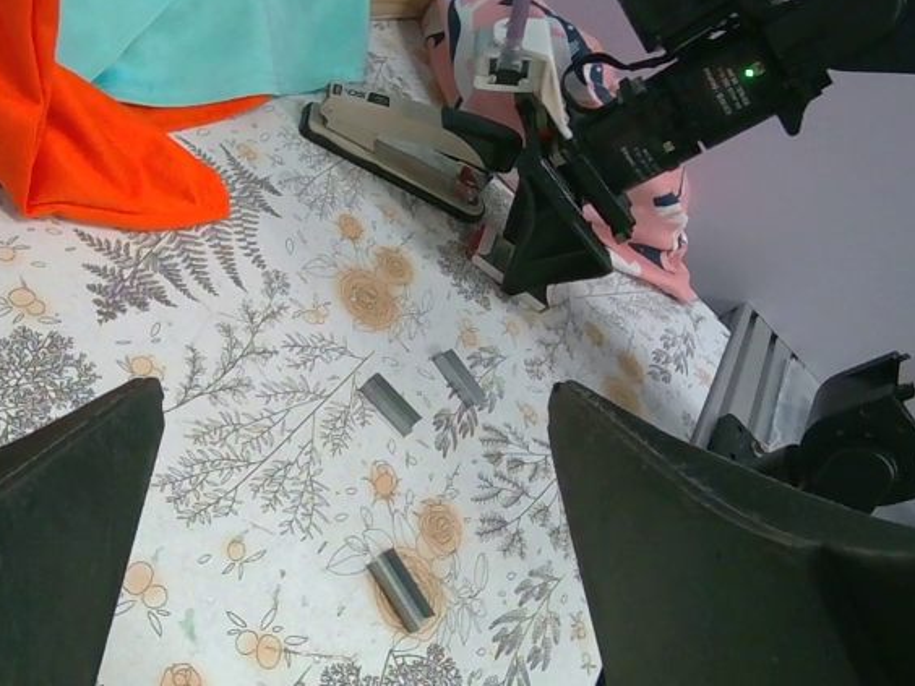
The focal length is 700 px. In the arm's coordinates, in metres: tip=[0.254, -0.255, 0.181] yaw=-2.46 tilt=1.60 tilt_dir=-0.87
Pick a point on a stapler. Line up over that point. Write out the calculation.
Stapler: at (437, 150)
Where the gripper would land: (126, 615)
Error right in the picture ≈ 0.132 m
Error up in the picture ≈ 0.326 m
Picture right, in the arm's axes = (cos(yaw), sin(yaw)) = (cos(-2.46), sin(-2.46)) = (-0.777, -0.630)
Picture up, in the arm's axes = (-sin(yaw), cos(yaw)) = (0.630, -0.777)
Move = error right × picture right + error up × picture up = 0.132 × (-0.777, -0.630) + 0.326 × (0.630, -0.777) = (0.103, -0.336) m
Target = tip + move = (0.254, -0.255) + (0.103, -0.336) = (0.357, -0.591) m
Distance to move = √(0.103² + (-0.336)²) = 0.351 m
Lined up before the move (within 0.02 m)? 0.351 ≥ 0.02, so no
